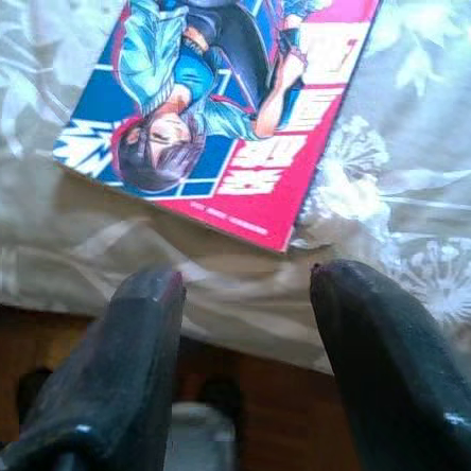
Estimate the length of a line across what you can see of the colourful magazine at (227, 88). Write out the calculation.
Physical span ≈ 14.4 cm
Opposite edges: (107, 43), (330, 127)
Apparent span = √((330 − 107)² + (127 − 43)²) = 238 px
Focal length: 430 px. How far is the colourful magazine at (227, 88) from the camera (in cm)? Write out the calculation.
Depth = focal length × physical span / apparent span = 430 × 14.4 / 238 = 26.0 cm
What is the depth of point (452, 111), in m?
0.268
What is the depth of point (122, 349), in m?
0.062
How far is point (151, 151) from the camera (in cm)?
25.3
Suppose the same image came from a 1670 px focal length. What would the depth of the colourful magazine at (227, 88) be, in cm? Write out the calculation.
Depth = focal length × physical span / apparent span = 1670 × 14.4 / 238 = 101.0 cm
